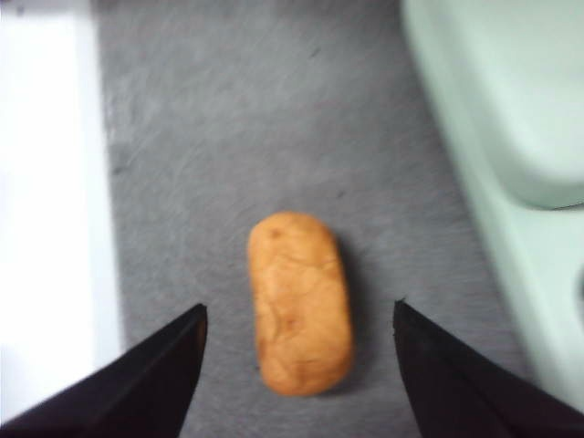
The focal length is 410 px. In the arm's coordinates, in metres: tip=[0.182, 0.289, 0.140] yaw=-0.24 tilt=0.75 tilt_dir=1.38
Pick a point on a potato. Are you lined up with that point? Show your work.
Potato: pixel (301, 298)
Spot straight below the gripper: (307, 339)
Gap right in the picture ≈ -0.003 m
Gap up in the picture ≈ 0.019 m
Picture right, in the arm's axes = (cos(yaw), sin(yaw)) = (cos(-0.24), sin(-0.24)) = (0.971, -0.238)
Picture up, in the arm's axes = (-sin(yaw), cos(yaw)) = (0.238, 0.971)
Move = gap right × picture right + gap up × picture up = -0.003 × (0.971, -0.238) + 0.019 × (0.238, 0.971) = (0.002, 0.019) m
Goal = tip + move = (0.182, 0.289) + (0.002, 0.019) = (0.184, 0.308) m
Distance to move = √(0.002² + 0.019²) = 0.019 m
Lined up (within 0.02 m)? 0.019 < 0.02, so yes
